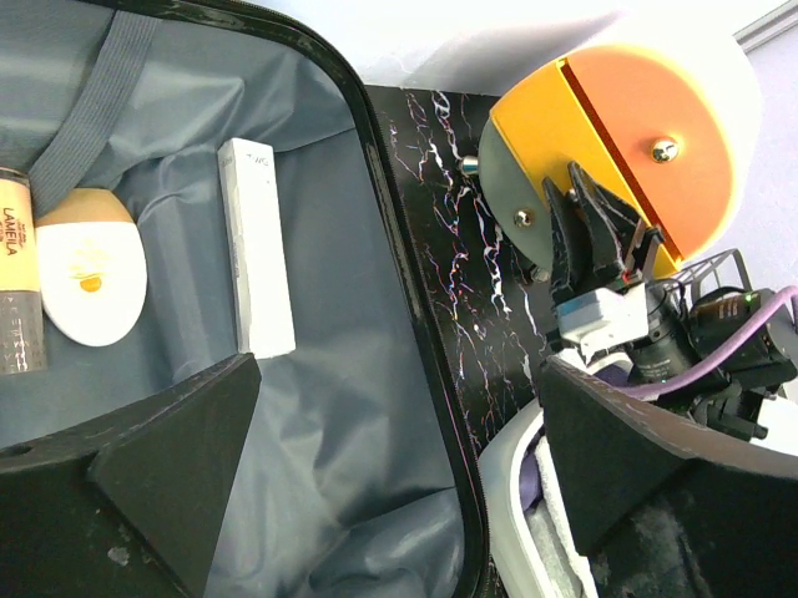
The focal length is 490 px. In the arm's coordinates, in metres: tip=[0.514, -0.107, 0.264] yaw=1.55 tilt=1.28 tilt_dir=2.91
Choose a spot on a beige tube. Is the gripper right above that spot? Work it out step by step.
Beige tube: at (20, 298)
Spot straight below the gripper: (205, 426)
Error right in the picture ≈ -0.114 m
Error up in the picture ≈ 0.062 m
Picture right, in the arm's axes = (cos(yaw), sin(yaw)) = (cos(1.55), sin(1.55)) = (0.021, 1.000)
Picture up, in the arm's axes = (-sin(yaw), cos(yaw)) = (-1.000, 0.021)
Move = error right × picture right + error up × picture up = -0.114 × (0.021, 1.000) + 0.062 × (-1.000, 0.021) = (-0.064, -0.113) m
New position = tip + move = (0.514, -0.107) + (-0.064, -0.113) = (0.450, -0.220) m
Distance to move = √((-0.064)² + (-0.113)²) = 0.130 m
Lined up (within 0.02 m)? 0.130 ≥ 0.02, so no
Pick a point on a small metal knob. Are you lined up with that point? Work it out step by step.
Small metal knob: at (666, 148)
Spot straight below the gripper: (205, 426)
Error right in the picture ≈ 0.283 m
Error up in the picture ≈ 0.225 m
Picture right, in the arm's axes = (cos(yaw), sin(yaw)) = (cos(1.55), sin(1.55)) = (0.021, 1.000)
Picture up, in the arm's axes = (-sin(yaw), cos(yaw)) = (-1.000, 0.021)
Move = error right × picture right + error up × picture up = 0.283 × (0.021, 1.000) + 0.225 × (-1.000, 0.021) = (-0.219, 0.288) m
New position = tip + move = (0.514, -0.107) + (-0.219, 0.288) = (0.295, 0.181) m
Distance to move = √((-0.219)² + 0.288²) = 0.362 m
Lined up (within 0.02 m)? 0.362 ≥ 0.02, so no
